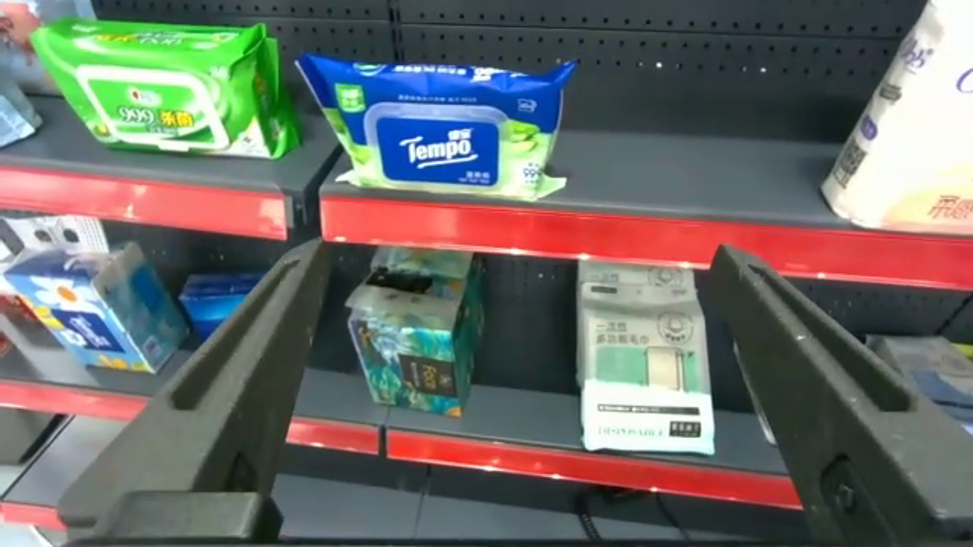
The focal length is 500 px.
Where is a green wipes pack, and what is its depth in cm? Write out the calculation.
Position in the image: (171, 85)
Endpoints: (58, 84), (284, 91)
Span in pixels = sqrt((284 - 58)**2 + (91 - 84)**2) = 226 px
Physical span ~ 19.3 cm
Depth = focal length * physical span / span in pixels = 500 * 19.3 / 226 = 42.7 cm
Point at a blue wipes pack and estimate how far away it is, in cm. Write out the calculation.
Position in the image: (444, 128)
Endpoints: (331, 125), (555, 131)
Span in pixels = sqrt((555 - 331)**2 + (131 - 125)**2) = 224 px
Physical span ~ 17.8 cm
Depth = focal length * physical span / span in pixels = 500 * 17.8 / 224 = 39.7 cm
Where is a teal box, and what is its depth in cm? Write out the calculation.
Position in the image: (96, 295)
Endpoints: (62, 251), (159, 368)
Span in pixels = sqrt((159 - 62)**2 + (368 - 251)**2) = 152 px
Physical span ~ 20.2 cm
Depth = focal length * physical span / span in pixels = 500 * 20.2 / 152 = 66.4 cm
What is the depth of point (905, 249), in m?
0.40
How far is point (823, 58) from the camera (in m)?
0.57
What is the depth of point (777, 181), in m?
0.45
